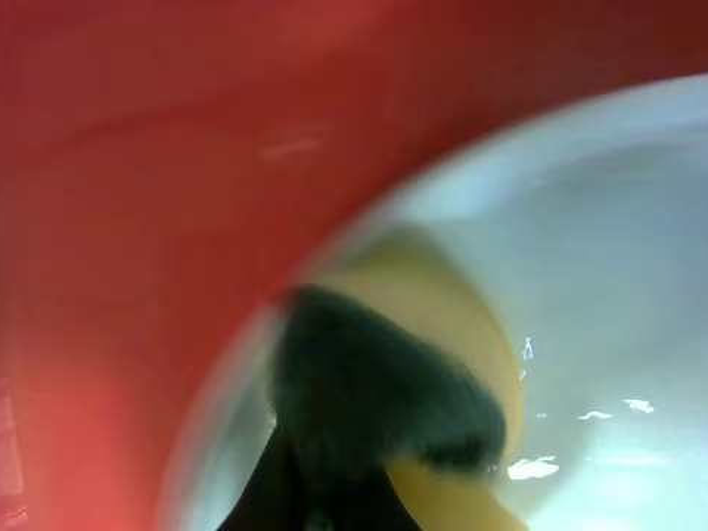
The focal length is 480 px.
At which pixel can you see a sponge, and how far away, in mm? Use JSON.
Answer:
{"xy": [456, 319], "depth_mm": 99}

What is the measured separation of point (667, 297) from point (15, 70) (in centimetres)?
13.3

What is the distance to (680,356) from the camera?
0.105 metres

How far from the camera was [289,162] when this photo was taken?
8.9cm

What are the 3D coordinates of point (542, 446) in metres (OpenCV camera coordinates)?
(0.043, 0.041, 0.111)

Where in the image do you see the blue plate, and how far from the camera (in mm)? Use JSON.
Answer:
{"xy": [649, 266], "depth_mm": 99}

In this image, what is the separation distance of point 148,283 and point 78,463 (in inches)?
1.83

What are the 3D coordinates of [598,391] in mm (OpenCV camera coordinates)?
(53, 28, 107)

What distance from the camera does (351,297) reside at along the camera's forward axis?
0.317 ft

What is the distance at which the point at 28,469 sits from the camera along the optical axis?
102 millimetres

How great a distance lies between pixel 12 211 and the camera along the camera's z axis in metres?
0.088

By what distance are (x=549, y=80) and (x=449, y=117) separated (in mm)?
19

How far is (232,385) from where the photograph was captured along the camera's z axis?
100 mm

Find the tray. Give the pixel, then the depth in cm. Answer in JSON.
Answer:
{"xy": [44, 221], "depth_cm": 8.9}

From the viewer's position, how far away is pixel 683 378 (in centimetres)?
10.7

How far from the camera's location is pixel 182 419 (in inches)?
4.01

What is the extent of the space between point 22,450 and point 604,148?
13.5 cm
